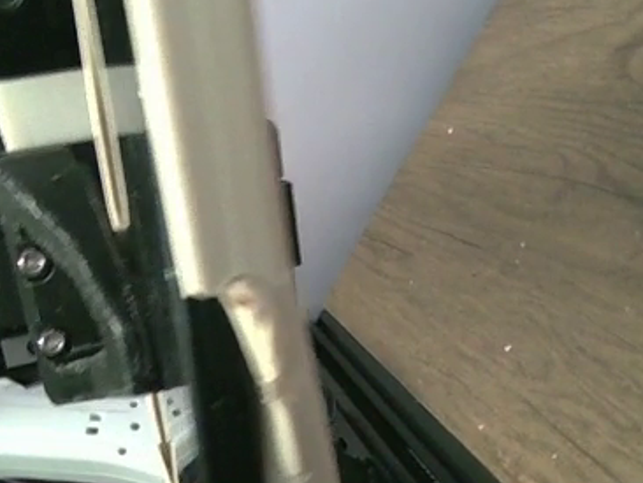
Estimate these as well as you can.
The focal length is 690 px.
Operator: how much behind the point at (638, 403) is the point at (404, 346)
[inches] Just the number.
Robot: 7.6
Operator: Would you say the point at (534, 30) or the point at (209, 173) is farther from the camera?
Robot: point at (534, 30)
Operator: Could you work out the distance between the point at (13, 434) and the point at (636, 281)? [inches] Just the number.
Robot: 15.6
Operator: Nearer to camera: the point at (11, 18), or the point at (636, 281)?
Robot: point at (11, 18)
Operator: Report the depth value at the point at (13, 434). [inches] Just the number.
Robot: 16.9
